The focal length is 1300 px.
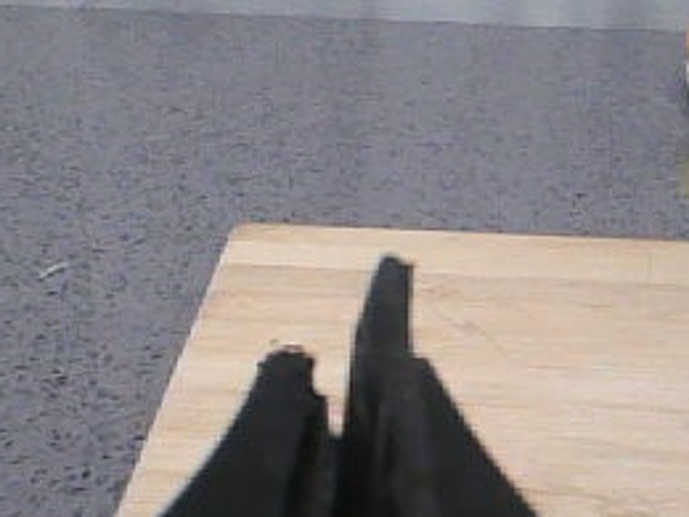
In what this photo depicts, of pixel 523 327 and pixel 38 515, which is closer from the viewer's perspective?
pixel 38 515

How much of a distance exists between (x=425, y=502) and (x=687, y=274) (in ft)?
1.012

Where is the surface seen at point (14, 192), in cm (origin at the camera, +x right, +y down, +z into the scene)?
(-12.4, -2.5, 48.8)

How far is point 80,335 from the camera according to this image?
0.378 m

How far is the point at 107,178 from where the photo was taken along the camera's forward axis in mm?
503

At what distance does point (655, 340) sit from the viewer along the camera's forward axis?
34.6 cm

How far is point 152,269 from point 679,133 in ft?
0.873

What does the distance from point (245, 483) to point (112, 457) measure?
0.753ft

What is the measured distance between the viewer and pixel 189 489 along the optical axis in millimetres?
96

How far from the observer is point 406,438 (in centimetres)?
10.3

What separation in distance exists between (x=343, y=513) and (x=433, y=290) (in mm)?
256

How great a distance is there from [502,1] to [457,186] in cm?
29.9

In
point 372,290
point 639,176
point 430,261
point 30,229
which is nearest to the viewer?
point 372,290

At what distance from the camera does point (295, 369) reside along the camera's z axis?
4.74 inches

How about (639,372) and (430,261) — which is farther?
(430,261)

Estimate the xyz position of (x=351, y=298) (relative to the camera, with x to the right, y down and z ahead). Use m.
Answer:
(0.002, 0.011, 0.367)

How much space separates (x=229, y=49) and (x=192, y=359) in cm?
39.1

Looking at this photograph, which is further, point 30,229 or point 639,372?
point 30,229

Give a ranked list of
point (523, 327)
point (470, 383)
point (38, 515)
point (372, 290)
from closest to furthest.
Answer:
1. point (372, 290)
2. point (38, 515)
3. point (470, 383)
4. point (523, 327)

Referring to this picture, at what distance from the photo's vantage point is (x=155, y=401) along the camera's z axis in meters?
0.343

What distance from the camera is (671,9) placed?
2.512 ft

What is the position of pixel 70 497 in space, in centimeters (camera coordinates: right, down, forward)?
(-6.2, 5.4, 30.3)

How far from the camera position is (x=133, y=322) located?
0.386 meters
